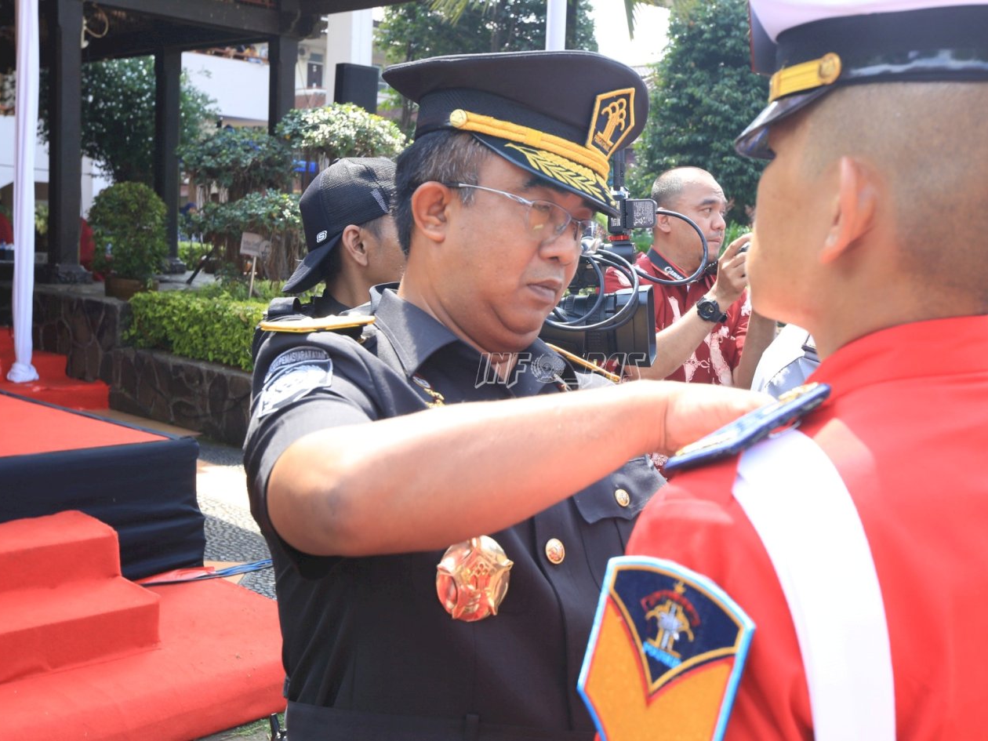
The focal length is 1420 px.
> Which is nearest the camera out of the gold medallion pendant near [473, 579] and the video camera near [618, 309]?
gold medallion pendant
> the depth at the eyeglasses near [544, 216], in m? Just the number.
1.280
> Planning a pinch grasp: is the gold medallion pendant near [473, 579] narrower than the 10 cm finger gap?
yes
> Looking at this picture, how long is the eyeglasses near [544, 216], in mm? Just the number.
132
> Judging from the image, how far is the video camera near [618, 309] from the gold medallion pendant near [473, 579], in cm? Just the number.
71.4
